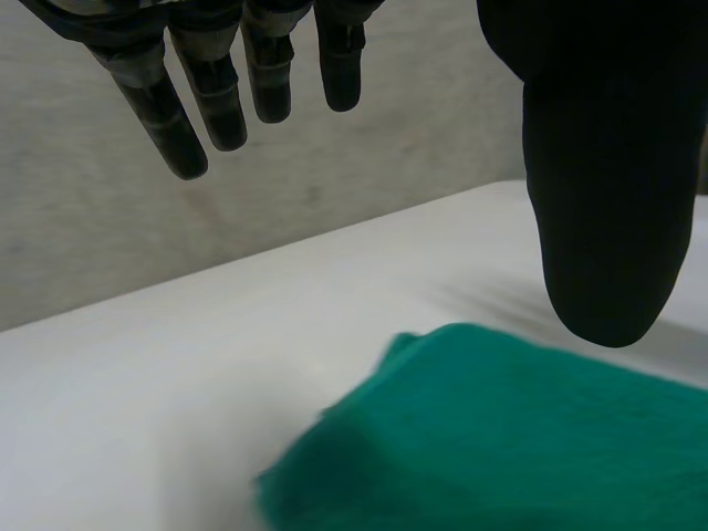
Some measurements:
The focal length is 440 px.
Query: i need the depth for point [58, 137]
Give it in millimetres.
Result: 550 mm
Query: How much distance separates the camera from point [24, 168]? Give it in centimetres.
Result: 54.1 cm
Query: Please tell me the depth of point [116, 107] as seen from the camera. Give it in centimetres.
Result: 57.1 cm
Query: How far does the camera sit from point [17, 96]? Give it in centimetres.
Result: 51.9 cm
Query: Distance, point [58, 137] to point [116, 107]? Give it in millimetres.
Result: 81 mm
